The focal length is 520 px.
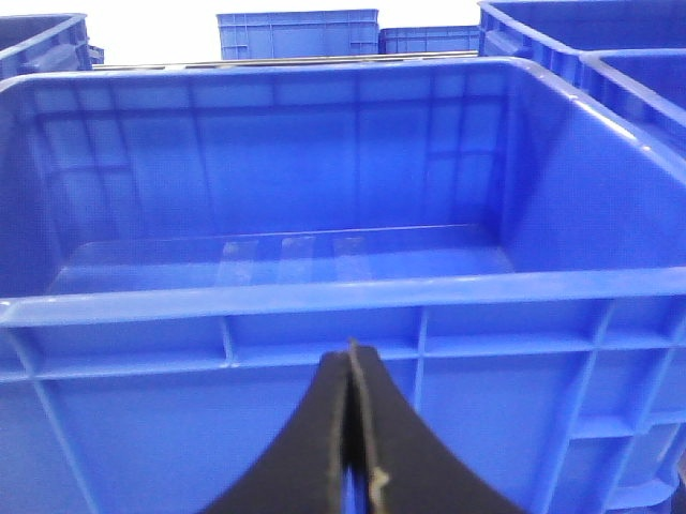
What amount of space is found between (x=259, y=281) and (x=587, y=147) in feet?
0.872

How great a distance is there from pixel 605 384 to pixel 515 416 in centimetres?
3.5

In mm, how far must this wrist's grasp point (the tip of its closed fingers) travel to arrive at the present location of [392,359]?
67

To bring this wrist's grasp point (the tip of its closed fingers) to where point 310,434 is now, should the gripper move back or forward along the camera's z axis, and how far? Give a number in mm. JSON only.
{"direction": "back", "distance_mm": 37}

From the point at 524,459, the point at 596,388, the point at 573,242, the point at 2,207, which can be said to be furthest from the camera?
the point at 2,207

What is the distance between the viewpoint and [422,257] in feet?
1.525

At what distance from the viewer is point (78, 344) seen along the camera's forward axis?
0.174m

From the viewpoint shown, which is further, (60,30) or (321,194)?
(60,30)

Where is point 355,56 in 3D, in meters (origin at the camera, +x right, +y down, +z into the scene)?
(0.019, -0.436, 1.207)

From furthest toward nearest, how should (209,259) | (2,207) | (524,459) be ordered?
(209,259), (2,207), (524,459)

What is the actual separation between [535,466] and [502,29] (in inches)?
20.77

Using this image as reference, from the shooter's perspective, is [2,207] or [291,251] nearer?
[2,207]

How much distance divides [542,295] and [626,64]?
358mm

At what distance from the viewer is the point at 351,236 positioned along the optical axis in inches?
19.49

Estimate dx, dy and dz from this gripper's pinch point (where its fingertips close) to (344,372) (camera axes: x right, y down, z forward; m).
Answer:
(-0.001, -0.008, -0.017)

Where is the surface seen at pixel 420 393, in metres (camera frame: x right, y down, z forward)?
(0.027, 0.054, 0.193)

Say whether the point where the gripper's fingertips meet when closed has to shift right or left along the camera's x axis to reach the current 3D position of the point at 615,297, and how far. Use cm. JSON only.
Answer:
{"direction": "right", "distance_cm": 8.4}

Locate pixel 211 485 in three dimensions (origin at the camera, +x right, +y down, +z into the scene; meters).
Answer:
(-0.056, 0.099, 0.219)

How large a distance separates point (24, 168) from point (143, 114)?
99 millimetres

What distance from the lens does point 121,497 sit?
0.717ft

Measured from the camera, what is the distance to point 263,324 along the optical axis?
6.81 inches

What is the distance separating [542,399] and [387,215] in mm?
309

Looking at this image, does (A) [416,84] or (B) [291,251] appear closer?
(A) [416,84]

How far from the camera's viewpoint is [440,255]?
0.467 meters

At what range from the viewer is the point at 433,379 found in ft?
0.629

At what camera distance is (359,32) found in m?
1.222

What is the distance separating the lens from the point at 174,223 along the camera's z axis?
48.7cm
